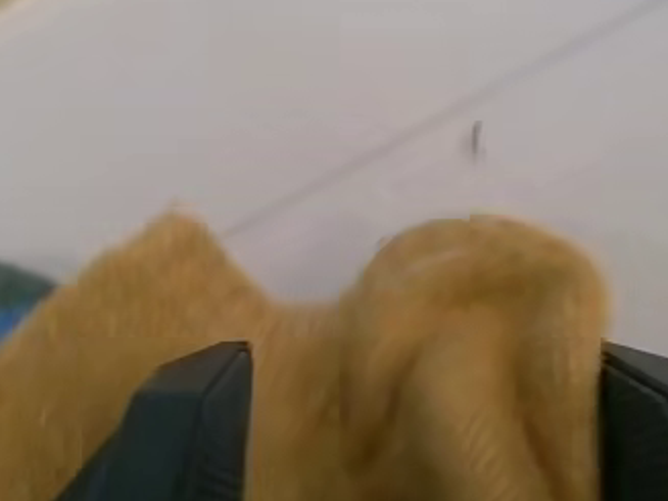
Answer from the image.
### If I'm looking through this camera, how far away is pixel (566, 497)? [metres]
Around 0.081 metres.

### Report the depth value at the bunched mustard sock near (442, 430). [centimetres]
Around 8.8 centimetres.

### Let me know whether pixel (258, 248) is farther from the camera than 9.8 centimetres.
Yes.

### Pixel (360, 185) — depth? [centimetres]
Around 17.0 centimetres.

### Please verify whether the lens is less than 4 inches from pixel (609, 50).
No.

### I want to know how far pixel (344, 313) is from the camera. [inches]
Around 4.6 inches.

